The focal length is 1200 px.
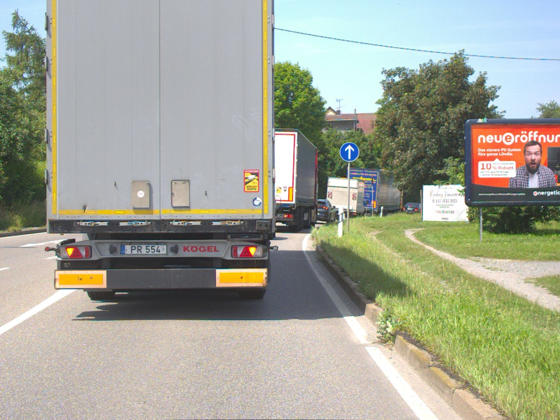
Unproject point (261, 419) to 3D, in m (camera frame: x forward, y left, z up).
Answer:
(7.90, 0.12, -1.37)

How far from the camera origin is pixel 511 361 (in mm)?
8969

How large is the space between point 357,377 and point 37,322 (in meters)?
5.01

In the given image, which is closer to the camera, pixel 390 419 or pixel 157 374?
pixel 390 419

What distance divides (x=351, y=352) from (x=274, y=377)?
163 centimetres

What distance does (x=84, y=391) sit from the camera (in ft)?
29.5

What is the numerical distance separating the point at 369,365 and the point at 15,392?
122 inches

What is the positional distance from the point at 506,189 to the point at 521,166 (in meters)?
0.90

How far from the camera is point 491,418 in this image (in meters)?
7.30

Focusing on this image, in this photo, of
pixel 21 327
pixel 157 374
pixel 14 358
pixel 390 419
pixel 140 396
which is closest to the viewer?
pixel 390 419

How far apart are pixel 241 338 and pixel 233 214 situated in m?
1.38

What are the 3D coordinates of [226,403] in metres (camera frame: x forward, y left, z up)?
(8.56, 0.38, -1.37)

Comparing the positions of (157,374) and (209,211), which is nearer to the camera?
(157,374)

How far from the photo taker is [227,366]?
10.1 m

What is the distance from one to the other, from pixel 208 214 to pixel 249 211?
17.7 inches

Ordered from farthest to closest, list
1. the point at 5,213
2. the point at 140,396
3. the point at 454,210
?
the point at 454,210
the point at 5,213
the point at 140,396

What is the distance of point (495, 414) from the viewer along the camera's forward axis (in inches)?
293

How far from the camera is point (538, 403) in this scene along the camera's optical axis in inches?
290

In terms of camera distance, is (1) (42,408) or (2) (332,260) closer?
(1) (42,408)

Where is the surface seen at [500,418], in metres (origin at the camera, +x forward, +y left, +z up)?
(7.28, -1.33, -1.25)

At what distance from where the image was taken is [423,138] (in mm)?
62181

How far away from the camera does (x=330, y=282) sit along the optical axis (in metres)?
19.2

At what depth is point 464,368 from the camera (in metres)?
8.79
